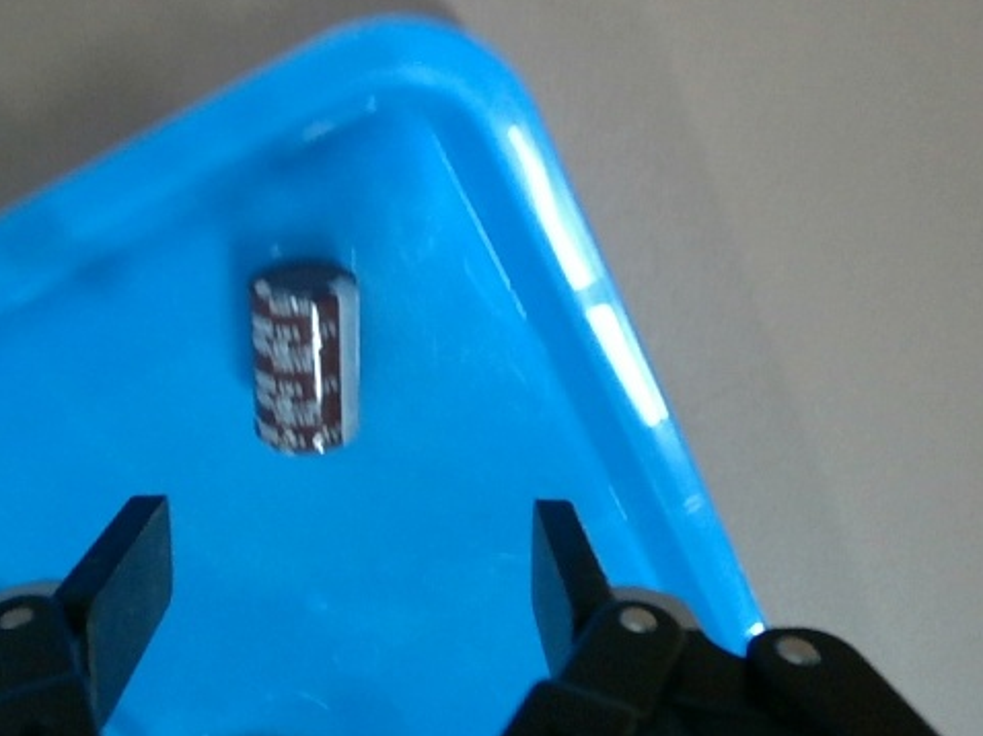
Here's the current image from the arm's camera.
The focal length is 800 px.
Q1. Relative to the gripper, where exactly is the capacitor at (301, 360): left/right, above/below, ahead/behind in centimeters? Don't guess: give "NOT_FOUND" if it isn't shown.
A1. left by 2 / up by 3 / forward by 5

